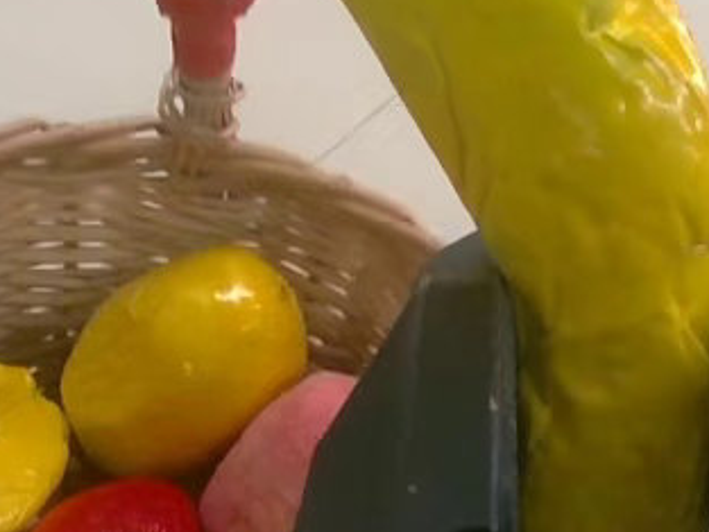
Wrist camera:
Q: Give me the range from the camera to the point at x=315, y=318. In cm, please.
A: Roughly 27.1 cm.
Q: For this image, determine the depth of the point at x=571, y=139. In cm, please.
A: It's 7.4 cm away.
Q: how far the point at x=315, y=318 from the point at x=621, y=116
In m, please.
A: About 0.202 m, straight-line.
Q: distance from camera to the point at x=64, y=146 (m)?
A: Roughly 0.237 m.
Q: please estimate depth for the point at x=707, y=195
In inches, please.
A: It's about 2.9 in away.
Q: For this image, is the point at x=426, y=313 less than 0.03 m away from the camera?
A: No.
